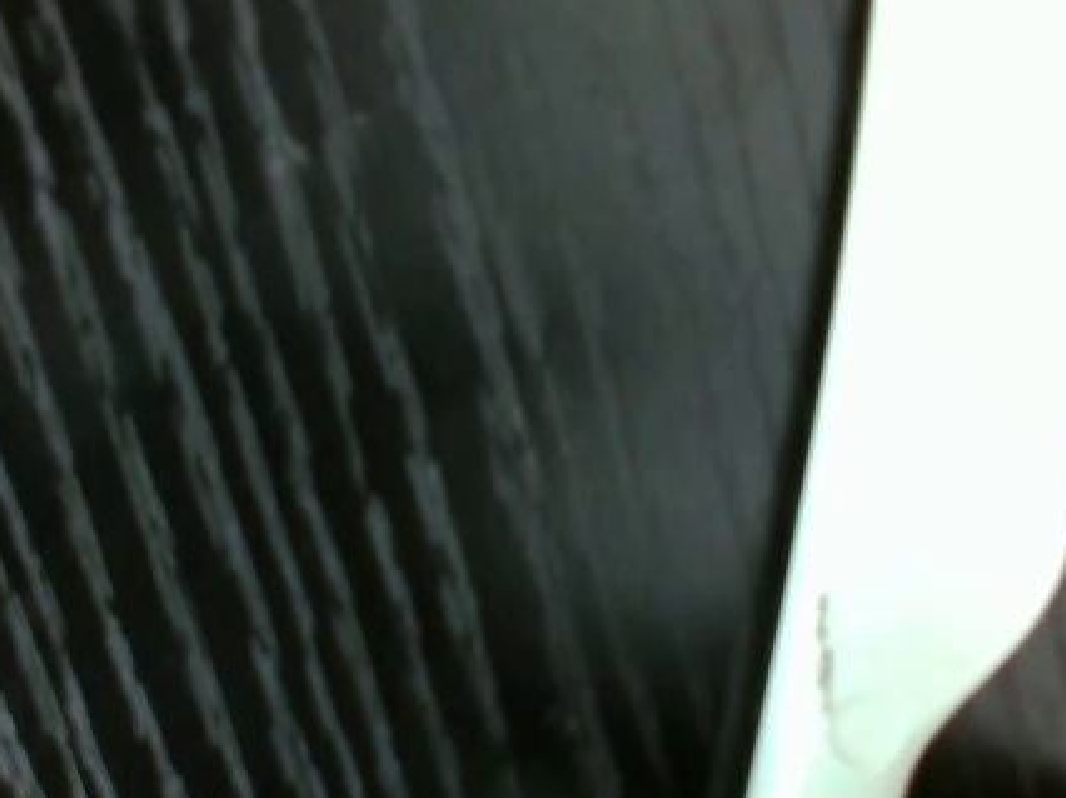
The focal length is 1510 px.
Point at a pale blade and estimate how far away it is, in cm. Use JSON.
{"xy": [937, 451], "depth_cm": 11.6}
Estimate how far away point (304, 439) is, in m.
0.110
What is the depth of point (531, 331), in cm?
11.1
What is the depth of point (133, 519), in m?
0.109
